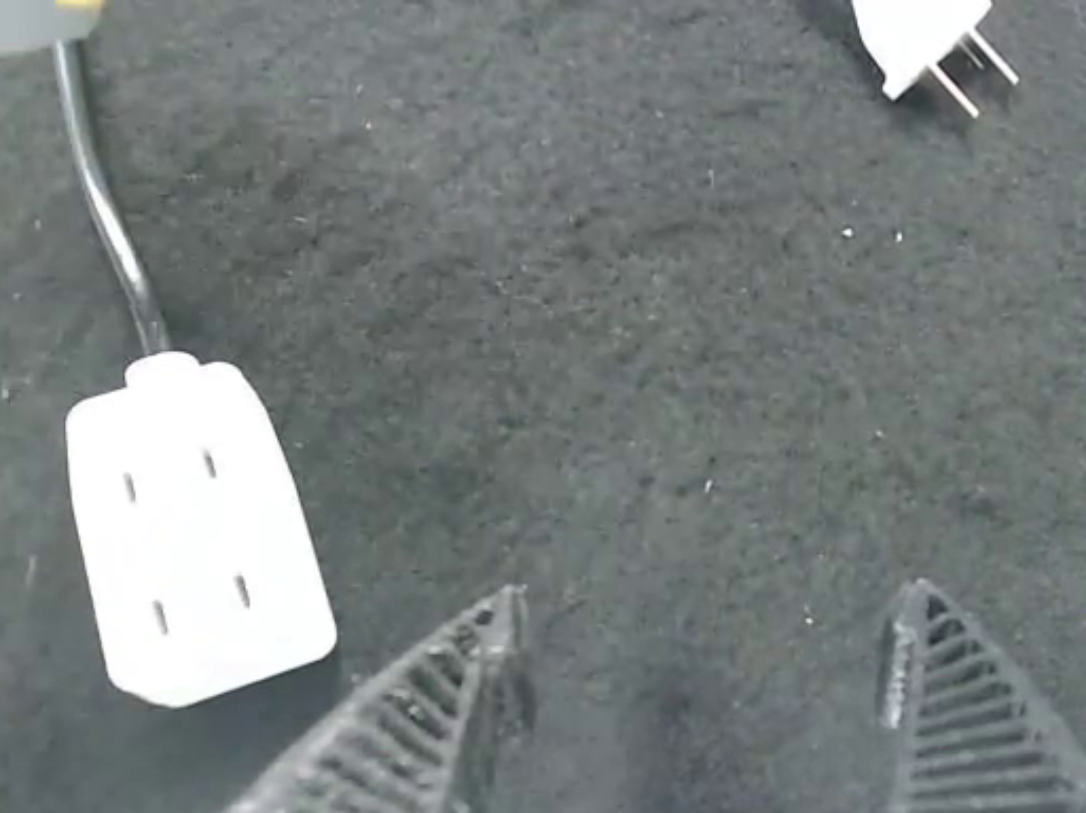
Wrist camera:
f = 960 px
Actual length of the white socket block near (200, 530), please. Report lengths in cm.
5.3cm
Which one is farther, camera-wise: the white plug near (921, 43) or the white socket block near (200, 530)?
the white plug
